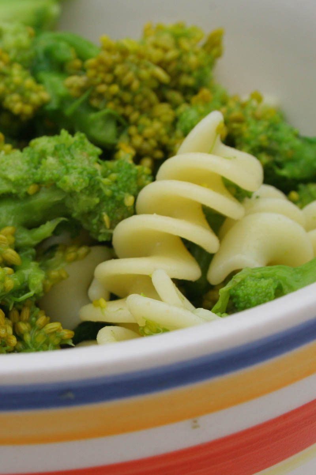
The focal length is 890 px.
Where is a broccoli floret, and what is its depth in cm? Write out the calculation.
Position in the image: (146, 86)
Edge pixels: (100, 145), (217, 31)
Span in the image = √((217 − 100)² + (145 − 31)²) = 163 px
Actual span ≈ 3.2 cm
Distance = focal length × actual span / span in the image = 890 × 3.2 / 163 = 17.5 cm
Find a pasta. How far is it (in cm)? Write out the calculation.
Position in the image: (171, 225)
Edge pixels: (112, 320), (222, 119)
Span in the image = √((222 − 112)² + (320 − 119)²) = 229 px
Actual span ≈ 3.9 cm
Distance = focal length × actual span / span in the image = 890 × 3.9 / 229 = 15.2 cm
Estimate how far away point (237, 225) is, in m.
0.153
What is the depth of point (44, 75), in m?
0.179
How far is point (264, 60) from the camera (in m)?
0.197
